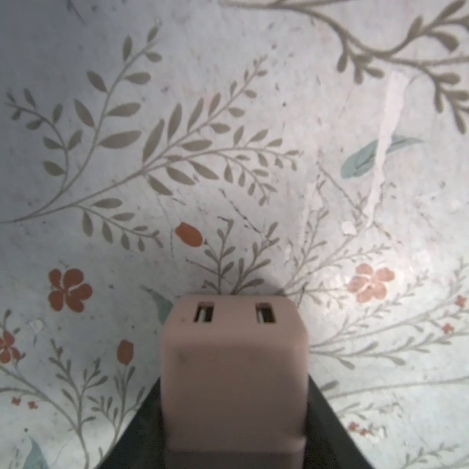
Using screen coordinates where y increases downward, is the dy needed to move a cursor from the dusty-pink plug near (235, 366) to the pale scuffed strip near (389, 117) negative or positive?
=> negative
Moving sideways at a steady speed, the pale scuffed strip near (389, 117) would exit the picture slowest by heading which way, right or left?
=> left
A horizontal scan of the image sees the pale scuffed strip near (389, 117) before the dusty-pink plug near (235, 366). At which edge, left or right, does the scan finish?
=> left
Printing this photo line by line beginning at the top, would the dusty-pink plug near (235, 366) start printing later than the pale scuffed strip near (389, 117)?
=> yes
